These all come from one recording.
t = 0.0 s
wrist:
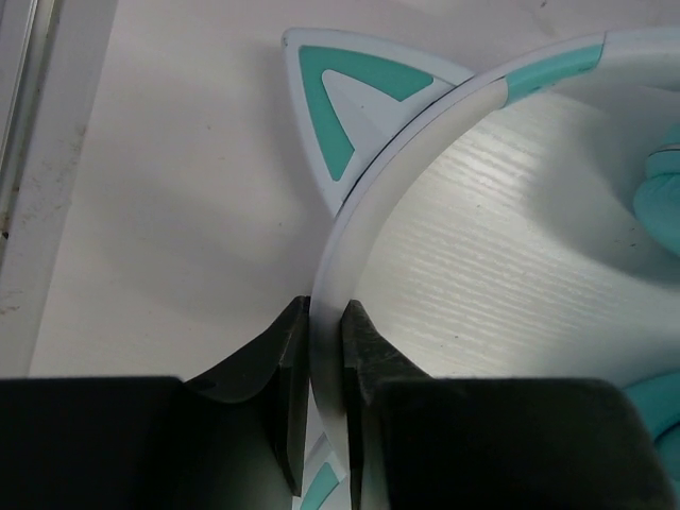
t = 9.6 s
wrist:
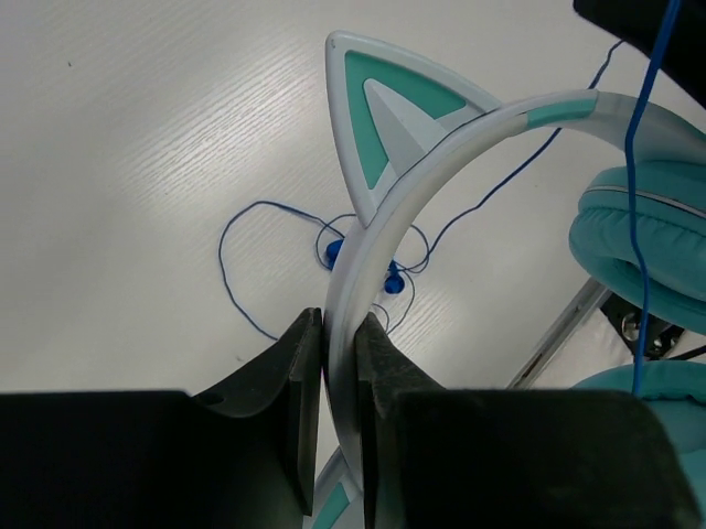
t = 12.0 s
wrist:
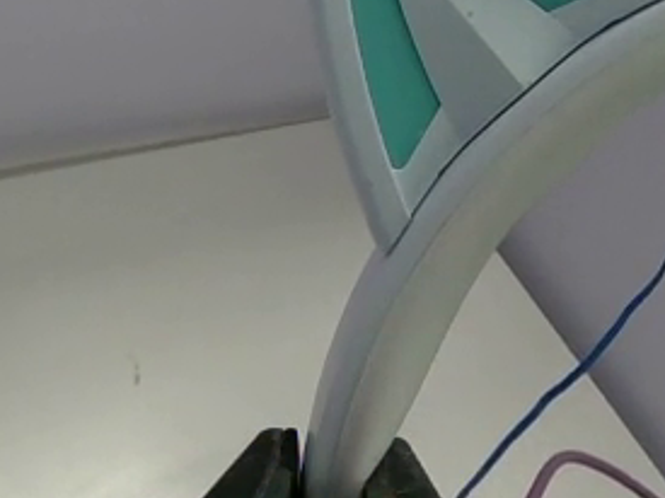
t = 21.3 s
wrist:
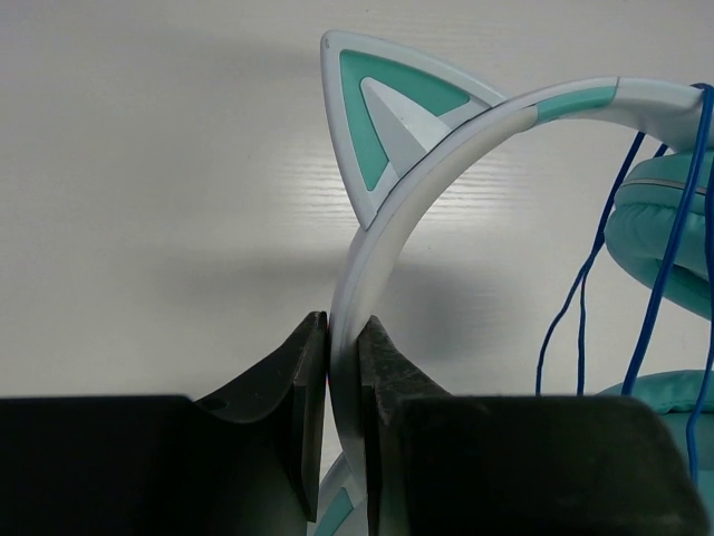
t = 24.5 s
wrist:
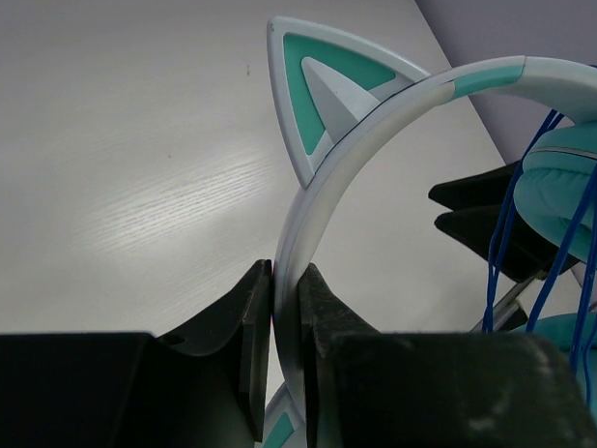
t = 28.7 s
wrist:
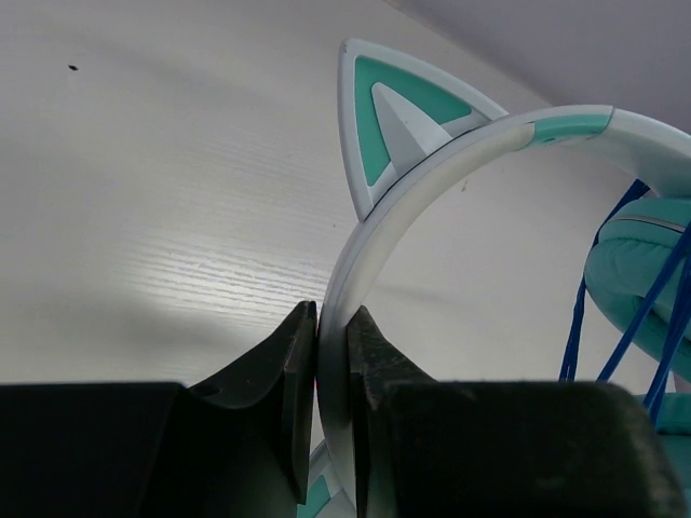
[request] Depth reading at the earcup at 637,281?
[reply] ~141 mm
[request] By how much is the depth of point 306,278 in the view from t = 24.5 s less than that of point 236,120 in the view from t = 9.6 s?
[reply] 212 mm
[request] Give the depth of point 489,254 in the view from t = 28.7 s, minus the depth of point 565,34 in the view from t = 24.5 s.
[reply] -155 mm
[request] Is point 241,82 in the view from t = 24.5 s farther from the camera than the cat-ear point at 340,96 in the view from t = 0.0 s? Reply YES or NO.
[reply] YES
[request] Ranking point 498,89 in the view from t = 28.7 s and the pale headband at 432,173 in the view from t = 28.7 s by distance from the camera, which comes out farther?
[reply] point 498,89 in the view from t = 28.7 s
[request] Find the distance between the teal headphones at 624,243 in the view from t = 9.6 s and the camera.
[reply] ~143 mm
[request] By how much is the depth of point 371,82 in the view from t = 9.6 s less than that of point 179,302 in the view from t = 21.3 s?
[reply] 136 mm
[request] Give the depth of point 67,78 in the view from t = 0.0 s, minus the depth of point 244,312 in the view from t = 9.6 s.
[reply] -187 mm
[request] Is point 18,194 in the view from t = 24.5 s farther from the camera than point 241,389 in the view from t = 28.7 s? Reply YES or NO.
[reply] YES
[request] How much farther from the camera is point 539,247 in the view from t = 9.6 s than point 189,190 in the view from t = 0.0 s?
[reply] 281 mm
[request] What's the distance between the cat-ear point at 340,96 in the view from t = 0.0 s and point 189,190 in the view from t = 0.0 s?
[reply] ~63 mm
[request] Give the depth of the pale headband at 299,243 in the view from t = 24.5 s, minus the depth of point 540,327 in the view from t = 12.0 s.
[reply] -835 mm
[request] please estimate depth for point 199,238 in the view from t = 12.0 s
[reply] ~813 mm
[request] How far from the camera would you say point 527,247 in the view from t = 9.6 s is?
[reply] ~422 mm
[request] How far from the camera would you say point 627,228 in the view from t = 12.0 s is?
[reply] ~905 mm
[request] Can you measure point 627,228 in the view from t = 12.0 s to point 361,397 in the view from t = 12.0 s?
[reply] ~833 mm
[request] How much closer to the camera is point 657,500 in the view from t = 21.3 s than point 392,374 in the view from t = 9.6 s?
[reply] 60 mm
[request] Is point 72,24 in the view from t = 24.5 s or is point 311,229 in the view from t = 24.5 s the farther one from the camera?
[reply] point 72,24 in the view from t = 24.5 s
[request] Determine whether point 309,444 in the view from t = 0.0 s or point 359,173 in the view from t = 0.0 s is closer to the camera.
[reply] point 359,173 in the view from t = 0.0 s
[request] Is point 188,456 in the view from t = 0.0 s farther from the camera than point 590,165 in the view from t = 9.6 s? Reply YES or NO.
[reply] NO
